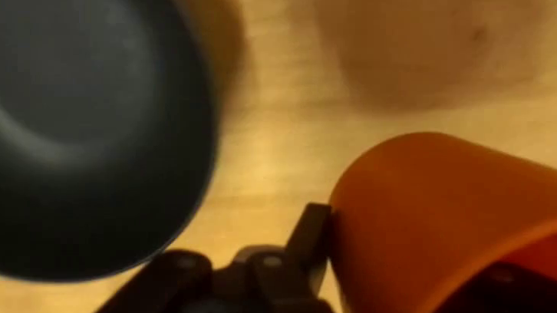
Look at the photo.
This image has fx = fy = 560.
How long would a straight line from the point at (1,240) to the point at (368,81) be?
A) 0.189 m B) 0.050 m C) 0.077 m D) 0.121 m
A
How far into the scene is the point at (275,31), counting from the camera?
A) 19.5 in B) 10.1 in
B
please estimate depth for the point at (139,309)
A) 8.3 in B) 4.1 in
B
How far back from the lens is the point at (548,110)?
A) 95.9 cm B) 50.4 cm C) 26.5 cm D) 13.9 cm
C
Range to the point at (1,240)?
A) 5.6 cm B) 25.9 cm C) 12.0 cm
B
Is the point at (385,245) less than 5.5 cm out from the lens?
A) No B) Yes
A
